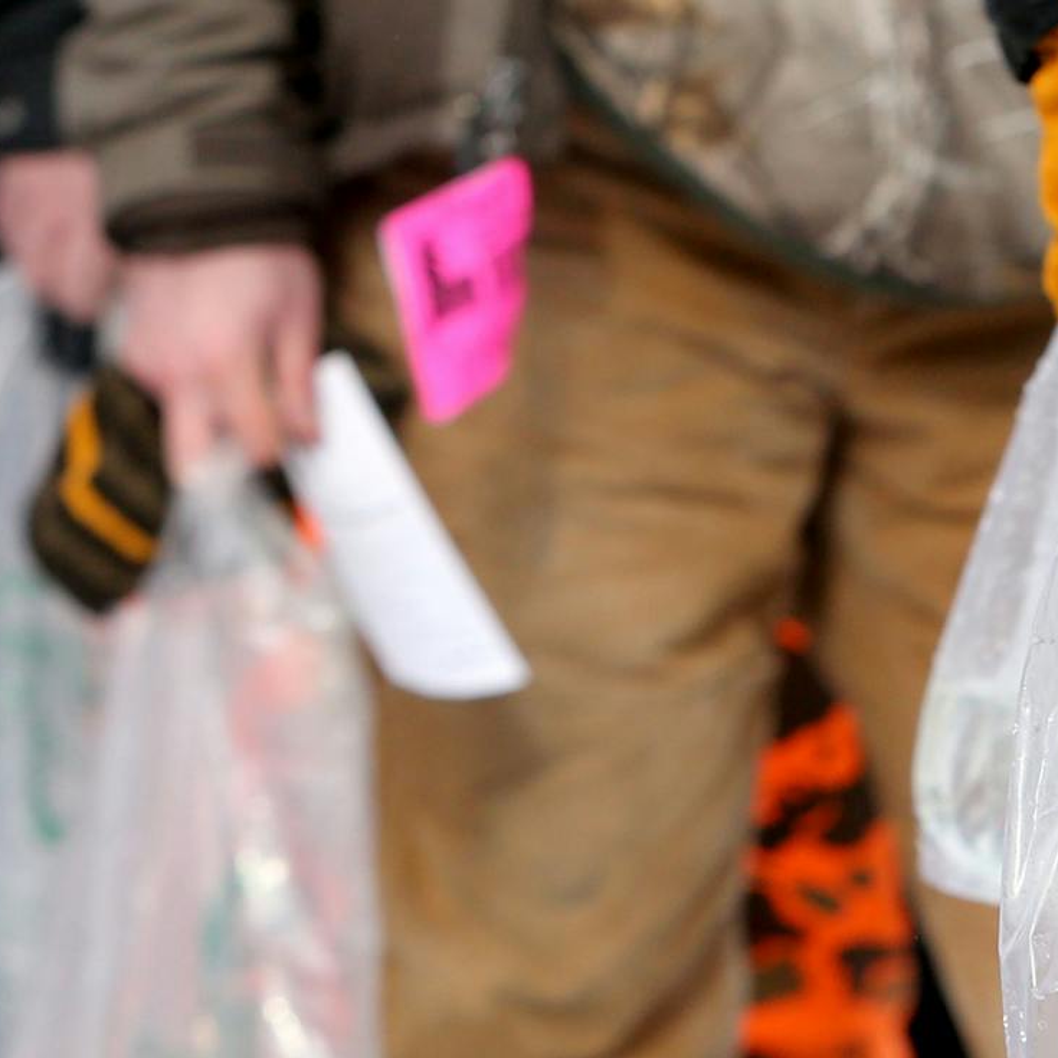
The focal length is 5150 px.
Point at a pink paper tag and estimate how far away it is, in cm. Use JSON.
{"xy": [461, 281], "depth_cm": 232.2}
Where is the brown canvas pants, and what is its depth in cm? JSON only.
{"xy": [615, 1045], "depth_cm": 246.3}
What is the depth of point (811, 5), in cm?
231.1
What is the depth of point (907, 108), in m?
2.31
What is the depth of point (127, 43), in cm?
238.6
